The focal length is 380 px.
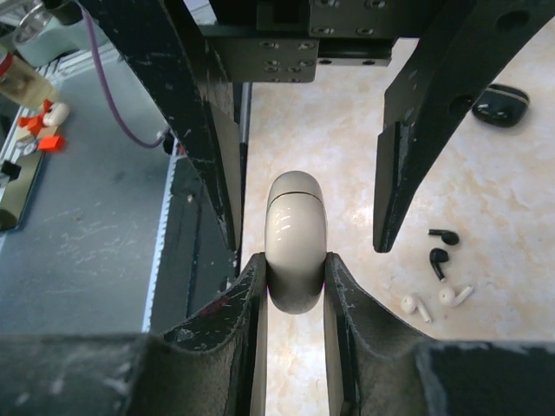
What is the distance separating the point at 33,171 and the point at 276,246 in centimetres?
76.4

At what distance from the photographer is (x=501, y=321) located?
310 mm

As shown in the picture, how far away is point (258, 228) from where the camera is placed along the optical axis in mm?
468

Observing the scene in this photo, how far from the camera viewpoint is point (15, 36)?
0.92 m

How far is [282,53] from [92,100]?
2.433ft

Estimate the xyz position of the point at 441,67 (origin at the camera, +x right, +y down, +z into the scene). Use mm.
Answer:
(47, -40, 104)

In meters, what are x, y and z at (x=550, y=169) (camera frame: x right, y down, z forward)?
(0.267, -0.038, 0.343)

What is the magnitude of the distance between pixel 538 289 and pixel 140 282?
456mm

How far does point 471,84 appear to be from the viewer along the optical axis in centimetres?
10.8

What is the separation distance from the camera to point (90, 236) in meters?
0.59

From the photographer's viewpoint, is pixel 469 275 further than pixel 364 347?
Yes

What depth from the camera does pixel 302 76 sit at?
166mm

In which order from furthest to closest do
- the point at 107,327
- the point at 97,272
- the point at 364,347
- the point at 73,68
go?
the point at 73,68 → the point at 97,272 → the point at 107,327 → the point at 364,347

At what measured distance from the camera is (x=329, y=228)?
425mm

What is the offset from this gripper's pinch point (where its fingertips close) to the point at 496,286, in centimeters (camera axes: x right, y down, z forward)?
(19.0, 5.0, 17.4)

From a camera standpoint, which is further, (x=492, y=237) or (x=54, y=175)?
(x=54, y=175)

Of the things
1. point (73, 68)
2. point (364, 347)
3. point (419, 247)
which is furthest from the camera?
point (73, 68)

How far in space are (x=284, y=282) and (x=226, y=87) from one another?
8.9 centimetres

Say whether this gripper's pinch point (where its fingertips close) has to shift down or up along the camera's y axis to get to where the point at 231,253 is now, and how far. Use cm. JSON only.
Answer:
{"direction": "down", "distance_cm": 3.4}

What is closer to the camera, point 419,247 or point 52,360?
point 52,360

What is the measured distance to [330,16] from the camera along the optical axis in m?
0.12

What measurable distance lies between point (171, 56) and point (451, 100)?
0.09m

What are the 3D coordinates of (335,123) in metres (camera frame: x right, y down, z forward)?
(0.076, -0.110, 0.485)

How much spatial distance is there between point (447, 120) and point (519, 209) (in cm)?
28.4

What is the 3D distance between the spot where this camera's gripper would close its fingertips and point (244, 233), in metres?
0.33

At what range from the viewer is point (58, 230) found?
2.084 feet

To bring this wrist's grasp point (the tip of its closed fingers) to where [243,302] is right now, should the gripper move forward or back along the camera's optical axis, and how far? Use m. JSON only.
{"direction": "back", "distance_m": 0.053}
